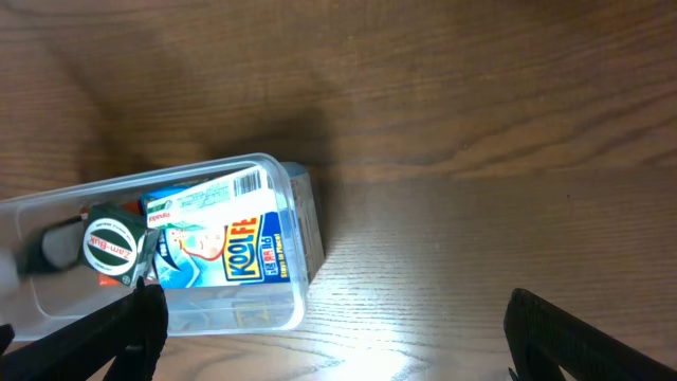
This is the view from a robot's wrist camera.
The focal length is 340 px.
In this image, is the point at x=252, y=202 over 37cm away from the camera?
Nope
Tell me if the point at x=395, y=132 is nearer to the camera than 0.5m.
Yep
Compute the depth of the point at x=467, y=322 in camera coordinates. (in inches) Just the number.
12.5
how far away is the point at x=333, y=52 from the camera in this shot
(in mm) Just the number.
314
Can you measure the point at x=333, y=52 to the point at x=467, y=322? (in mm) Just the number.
279
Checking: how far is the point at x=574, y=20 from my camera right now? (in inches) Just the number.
10.5
